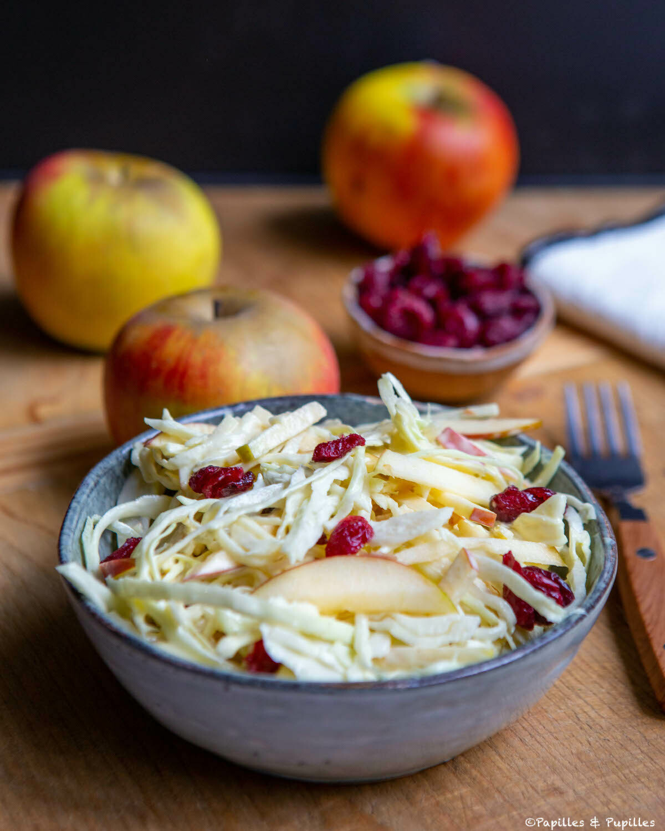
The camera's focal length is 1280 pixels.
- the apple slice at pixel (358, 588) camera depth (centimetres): 33.9
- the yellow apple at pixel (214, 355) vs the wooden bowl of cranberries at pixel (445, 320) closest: yellow apple
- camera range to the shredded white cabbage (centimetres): 35.6
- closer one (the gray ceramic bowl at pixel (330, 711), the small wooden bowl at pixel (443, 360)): gray ceramic bowl
